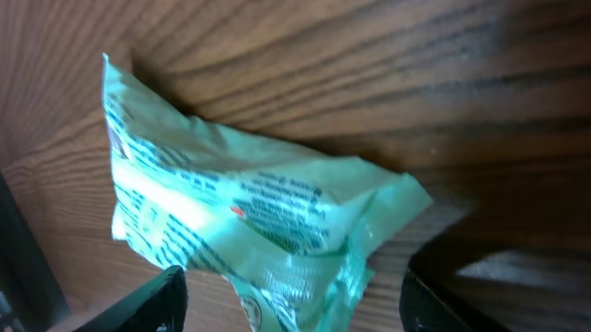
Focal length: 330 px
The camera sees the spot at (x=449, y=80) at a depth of 2.9 in.
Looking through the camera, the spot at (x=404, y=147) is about 3.3 in away.
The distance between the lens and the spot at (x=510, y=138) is 2.8 in.
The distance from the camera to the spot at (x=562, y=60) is 2.4 in.
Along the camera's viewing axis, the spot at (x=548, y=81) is 2.5 in out.
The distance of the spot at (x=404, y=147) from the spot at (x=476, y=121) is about 0.7 in.
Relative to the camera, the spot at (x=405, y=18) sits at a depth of 2.9 in.
